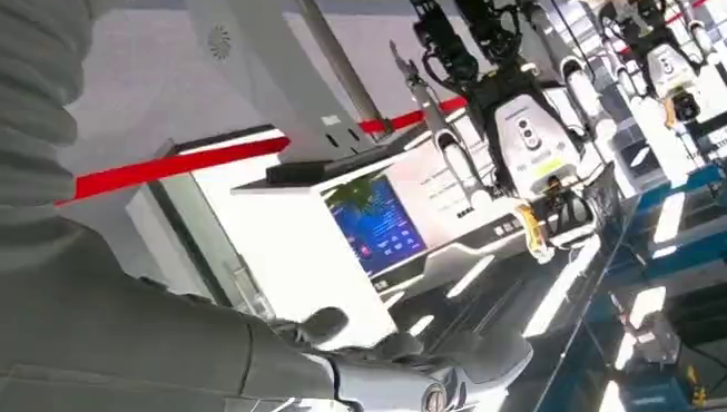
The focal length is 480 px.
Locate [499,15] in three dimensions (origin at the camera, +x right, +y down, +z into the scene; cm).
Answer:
(56.7, -79.3, 198.0)

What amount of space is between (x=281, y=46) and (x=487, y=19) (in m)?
0.993

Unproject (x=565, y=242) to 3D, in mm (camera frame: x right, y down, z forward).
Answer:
(814, 146, 1881)

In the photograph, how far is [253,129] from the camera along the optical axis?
3.725 m

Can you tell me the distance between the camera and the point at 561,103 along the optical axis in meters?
1.943

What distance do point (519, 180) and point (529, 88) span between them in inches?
14.65

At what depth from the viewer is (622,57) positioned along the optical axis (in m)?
3.676

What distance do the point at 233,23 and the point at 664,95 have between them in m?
3.265

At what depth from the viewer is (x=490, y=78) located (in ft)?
6.312

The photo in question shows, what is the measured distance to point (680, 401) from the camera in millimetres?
1643

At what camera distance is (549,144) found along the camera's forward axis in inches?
71.83

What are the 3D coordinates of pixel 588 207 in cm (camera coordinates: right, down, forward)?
(89.6, 0.7, 185.0)

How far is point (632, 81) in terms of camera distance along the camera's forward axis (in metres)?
3.648

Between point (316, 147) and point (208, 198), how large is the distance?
207.6 centimetres

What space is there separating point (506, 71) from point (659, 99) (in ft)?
7.228

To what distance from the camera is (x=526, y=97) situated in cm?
186.2

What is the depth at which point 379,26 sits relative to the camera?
3038mm

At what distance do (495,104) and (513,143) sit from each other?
17.6 cm
